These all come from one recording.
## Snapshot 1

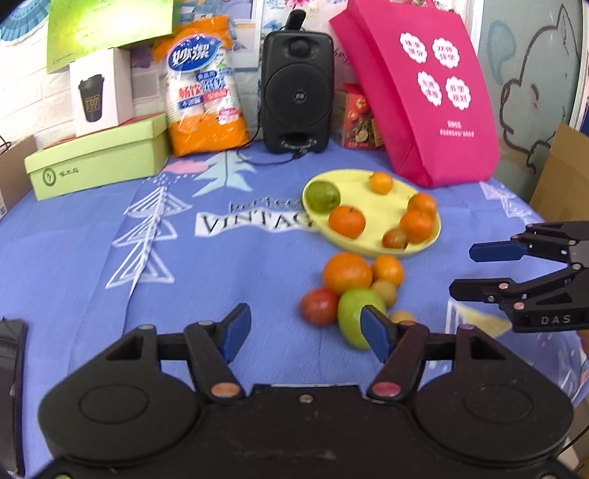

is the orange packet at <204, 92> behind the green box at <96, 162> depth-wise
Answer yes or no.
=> yes
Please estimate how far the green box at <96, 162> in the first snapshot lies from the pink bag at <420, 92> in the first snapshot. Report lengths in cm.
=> 57.2 centimeters
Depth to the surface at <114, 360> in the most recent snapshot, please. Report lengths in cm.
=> 6.7 centimeters
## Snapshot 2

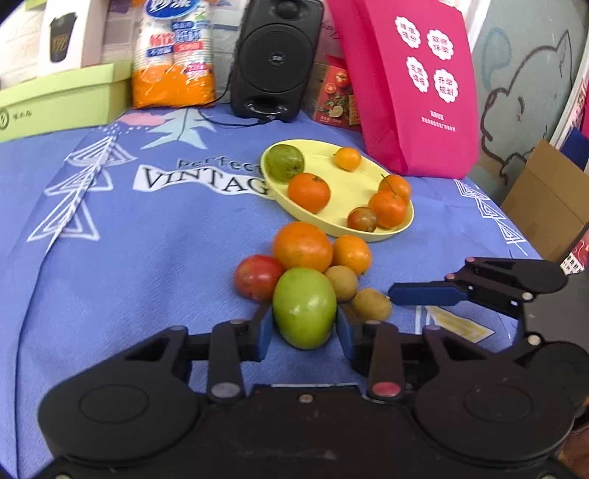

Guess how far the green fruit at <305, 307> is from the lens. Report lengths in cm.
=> 13.6 centimeters
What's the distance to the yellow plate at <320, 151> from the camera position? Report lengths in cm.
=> 36.4 centimeters
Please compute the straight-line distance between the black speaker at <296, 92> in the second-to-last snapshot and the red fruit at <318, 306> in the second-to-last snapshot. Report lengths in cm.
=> 37.0 centimeters
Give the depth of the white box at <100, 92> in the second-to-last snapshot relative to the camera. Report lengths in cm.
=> 31.6 centimeters
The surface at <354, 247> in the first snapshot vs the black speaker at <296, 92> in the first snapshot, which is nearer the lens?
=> the surface at <354, 247> in the first snapshot
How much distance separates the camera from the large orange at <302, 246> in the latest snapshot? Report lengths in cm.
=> 18.0 centimeters
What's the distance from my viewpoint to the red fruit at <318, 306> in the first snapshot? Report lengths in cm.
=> 20.7 centimeters
